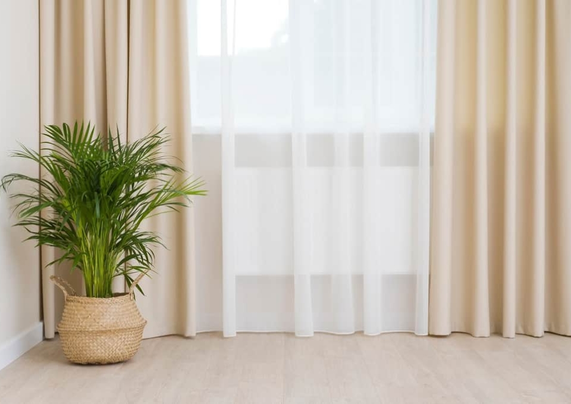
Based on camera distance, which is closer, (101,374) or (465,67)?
(101,374)

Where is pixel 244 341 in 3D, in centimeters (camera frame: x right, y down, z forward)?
(-17, 59, 267)

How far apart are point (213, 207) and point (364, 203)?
2.21ft

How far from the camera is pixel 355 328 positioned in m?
2.84

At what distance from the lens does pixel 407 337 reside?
9.04 feet

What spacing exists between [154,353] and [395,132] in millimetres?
1398

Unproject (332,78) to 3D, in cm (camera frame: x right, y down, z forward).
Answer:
(21, -55, 280)

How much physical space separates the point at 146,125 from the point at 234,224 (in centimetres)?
58

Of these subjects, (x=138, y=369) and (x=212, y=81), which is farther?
(x=212, y=81)

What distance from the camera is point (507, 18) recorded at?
2.71 m

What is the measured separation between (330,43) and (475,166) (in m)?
0.83

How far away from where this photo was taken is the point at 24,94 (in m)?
2.50

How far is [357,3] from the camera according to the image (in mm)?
2781

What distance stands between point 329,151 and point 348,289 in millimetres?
617

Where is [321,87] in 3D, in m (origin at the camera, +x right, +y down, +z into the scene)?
(0.16, -0.51, 2.81)

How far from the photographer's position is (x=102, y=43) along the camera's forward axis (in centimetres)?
271

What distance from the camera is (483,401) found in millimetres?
1931

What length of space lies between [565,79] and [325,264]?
132 cm

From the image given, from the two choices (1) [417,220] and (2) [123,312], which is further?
(1) [417,220]

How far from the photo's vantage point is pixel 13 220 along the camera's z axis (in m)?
2.42

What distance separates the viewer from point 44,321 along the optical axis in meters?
2.65
